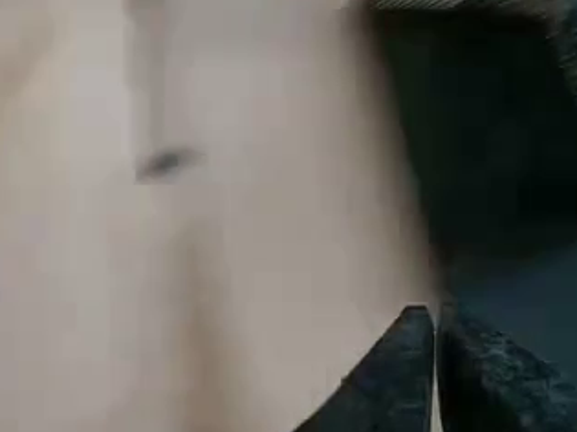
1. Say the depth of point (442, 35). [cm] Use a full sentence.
Along the camera's viewing axis, point (442, 35) is 25.4 centimeters out.
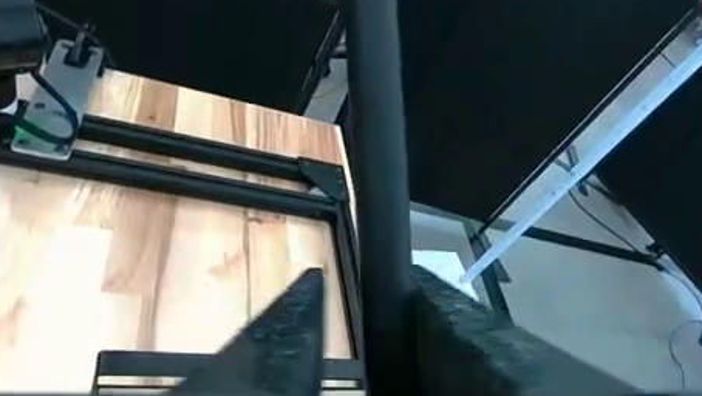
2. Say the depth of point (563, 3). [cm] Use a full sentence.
Along the camera's viewing axis, point (563, 3) is 132.1 centimeters out.
